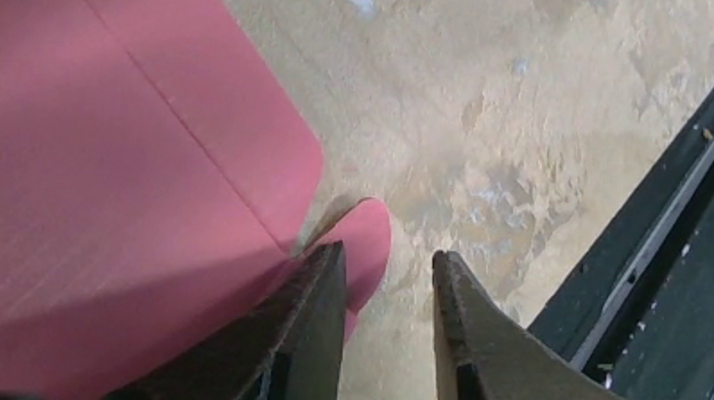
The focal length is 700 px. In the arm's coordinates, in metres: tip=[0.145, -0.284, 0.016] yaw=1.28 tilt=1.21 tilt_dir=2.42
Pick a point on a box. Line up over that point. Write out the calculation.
Box: pixel (20, 128)
Going straight down, the gripper lands at: (349, 266)
Error right in the picture ≈ -0.071 m
Error up in the picture ≈ 0.021 m
Picture right, in the arm's axes = (cos(yaw), sin(yaw)) = (cos(1.28), sin(1.28)) = (0.287, 0.958)
Picture up, in the arm's axes = (-sin(yaw), cos(yaw)) = (-0.958, 0.287)
Move = error right × picture right + error up × picture up = -0.071 × (0.287, 0.958) + 0.021 × (-0.958, 0.287) = (-0.040, -0.062) m
New position = tip + move = (0.145, -0.284) + (-0.040, -0.062) = (0.105, -0.346) m
Length of the move = √((-0.040)² + (-0.062)²) = 0.074 m
Already lined up (within 0.02 m)? 0.074 ≥ 0.02, so no
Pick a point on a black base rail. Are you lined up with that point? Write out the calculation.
Black base rail: pixel (704, 253)
Going straight down, the gripper lands at: (349, 266)
Error right in the picture ≈ 0.219 m
Error up in the picture ≈ 0.007 m
Picture right, in the arm's axes = (cos(yaw), sin(yaw)) = (cos(1.28), sin(1.28)) = (0.287, 0.958)
Picture up, in the arm's axes = (-sin(yaw), cos(yaw)) = (-0.958, 0.287)
Move = error right × picture right + error up × picture up = 0.219 × (0.287, 0.958) + 0.007 × (-0.958, 0.287) = (0.056, 0.212) m
New position = tip + move = (0.145, -0.284) + (0.056, 0.212) = (0.201, -0.072) m
Length of the move = √(0.056² + 0.212²) = 0.219 m
Lined up (within 0.02 m)? 0.219 ≥ 0.02, so no
